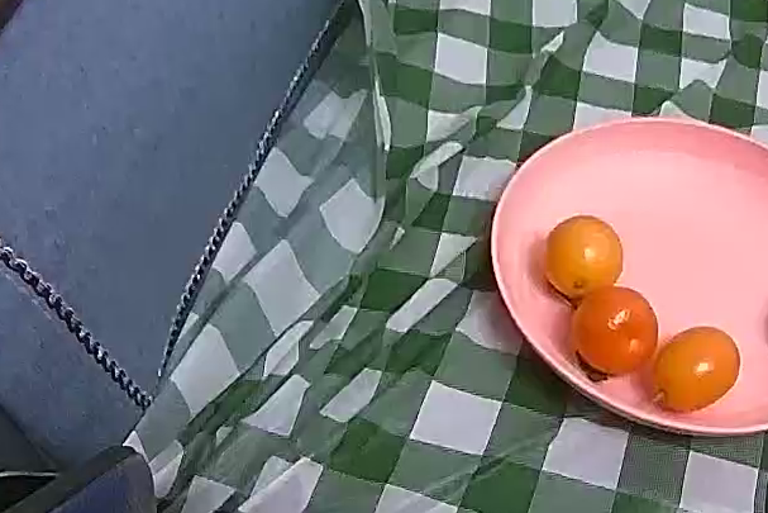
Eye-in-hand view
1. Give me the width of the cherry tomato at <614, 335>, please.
0.038 m
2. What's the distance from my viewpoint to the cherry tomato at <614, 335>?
0.408 m
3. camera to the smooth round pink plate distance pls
0.491 m
